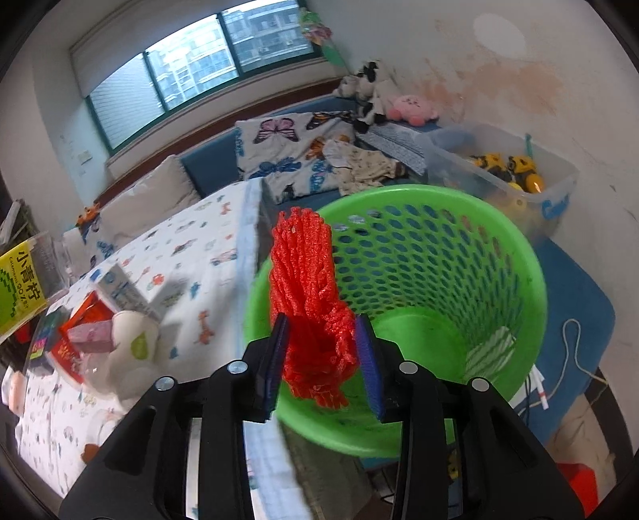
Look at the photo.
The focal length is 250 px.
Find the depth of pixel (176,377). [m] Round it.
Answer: 0.21 m
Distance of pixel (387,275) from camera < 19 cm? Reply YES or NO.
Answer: NO
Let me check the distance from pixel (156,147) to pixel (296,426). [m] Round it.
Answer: 2.11 m
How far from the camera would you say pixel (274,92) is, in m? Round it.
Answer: 1.54 m
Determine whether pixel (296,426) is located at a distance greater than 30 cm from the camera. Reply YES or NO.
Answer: NO
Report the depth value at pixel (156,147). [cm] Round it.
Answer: 149 cm
